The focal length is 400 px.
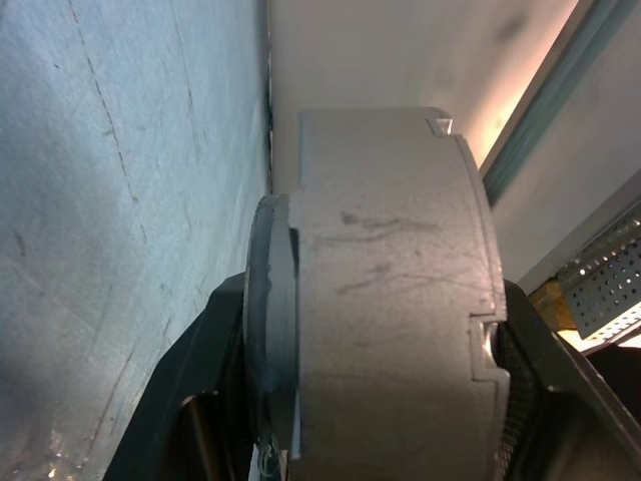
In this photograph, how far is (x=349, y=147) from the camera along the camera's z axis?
0.08m

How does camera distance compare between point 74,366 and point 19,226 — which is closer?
point 19,226

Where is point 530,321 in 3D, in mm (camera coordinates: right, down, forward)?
(38, 14, 70)

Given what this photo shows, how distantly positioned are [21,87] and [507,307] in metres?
0.12

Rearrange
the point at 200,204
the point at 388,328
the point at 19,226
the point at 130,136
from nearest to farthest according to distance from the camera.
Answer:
the point at 388,328 < the point at 19,226 < the point at 130,136 < the point at 200,204

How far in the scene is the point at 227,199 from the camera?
0.35 m

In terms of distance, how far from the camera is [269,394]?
0.07 meters

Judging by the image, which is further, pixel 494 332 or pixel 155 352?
pixel 155 352

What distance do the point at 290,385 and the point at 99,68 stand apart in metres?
0.12

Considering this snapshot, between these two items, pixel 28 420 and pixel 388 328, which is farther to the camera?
pixel 28 420

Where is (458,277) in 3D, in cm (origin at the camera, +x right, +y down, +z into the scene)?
(2.2, 0.6, 6.4)

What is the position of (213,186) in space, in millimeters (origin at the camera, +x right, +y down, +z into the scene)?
(-81, -42, 295)

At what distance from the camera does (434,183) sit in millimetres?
72

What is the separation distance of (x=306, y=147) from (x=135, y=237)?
118 mm

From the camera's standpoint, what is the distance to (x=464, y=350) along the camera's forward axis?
2.40 inches

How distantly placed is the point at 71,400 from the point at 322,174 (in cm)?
11.6

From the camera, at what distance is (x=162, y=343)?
20.2 centimetres

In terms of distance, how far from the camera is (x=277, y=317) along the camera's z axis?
69 mm

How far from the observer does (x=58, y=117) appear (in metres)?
0.11

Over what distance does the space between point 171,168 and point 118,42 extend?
72 mm

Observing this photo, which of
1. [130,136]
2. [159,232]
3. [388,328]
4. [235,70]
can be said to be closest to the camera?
[388,328]

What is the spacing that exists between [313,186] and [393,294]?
0.02 meters

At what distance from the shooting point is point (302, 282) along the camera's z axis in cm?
6.1
